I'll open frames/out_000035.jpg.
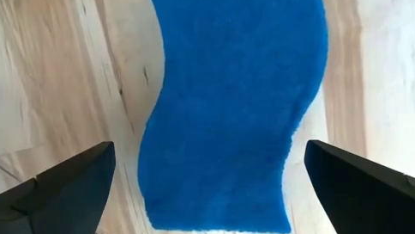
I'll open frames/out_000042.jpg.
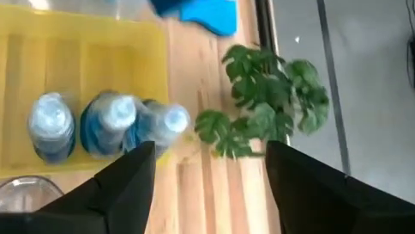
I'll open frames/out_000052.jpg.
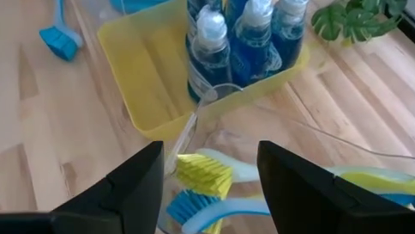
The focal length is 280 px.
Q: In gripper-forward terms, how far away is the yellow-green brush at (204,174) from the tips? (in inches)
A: around 5.5 inches
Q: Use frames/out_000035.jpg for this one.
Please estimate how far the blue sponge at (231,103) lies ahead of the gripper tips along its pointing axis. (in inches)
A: around 0.3 inches
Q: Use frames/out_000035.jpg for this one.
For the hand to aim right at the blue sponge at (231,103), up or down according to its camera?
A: up
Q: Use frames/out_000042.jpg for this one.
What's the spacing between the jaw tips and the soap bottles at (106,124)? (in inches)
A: around 5.7 inches
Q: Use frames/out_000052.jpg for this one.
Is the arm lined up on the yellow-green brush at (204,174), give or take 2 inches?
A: no
